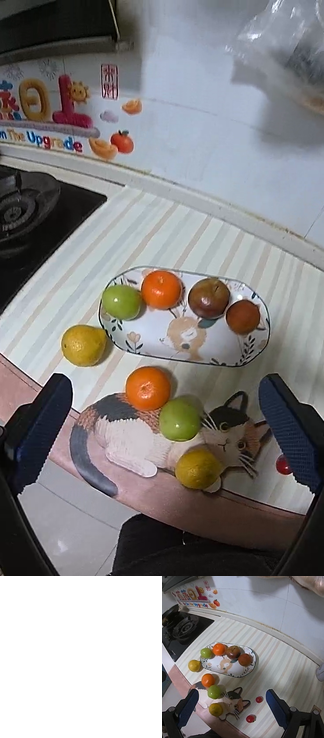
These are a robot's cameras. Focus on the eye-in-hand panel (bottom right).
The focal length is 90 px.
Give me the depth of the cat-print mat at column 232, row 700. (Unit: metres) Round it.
0.35

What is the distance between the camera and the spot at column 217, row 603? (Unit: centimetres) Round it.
54

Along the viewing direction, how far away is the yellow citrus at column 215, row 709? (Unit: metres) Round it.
0.29

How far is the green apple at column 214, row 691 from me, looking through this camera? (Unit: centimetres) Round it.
33

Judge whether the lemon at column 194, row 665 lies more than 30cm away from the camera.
Yes.

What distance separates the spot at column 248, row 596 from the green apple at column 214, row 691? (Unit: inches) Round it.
18

